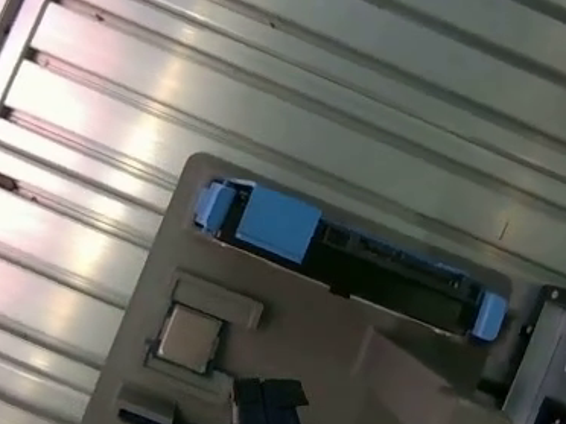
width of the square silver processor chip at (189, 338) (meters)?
Close to 0.033 meters.
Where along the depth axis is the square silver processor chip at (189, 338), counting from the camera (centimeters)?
Its depth is about 35.6 centimeters.
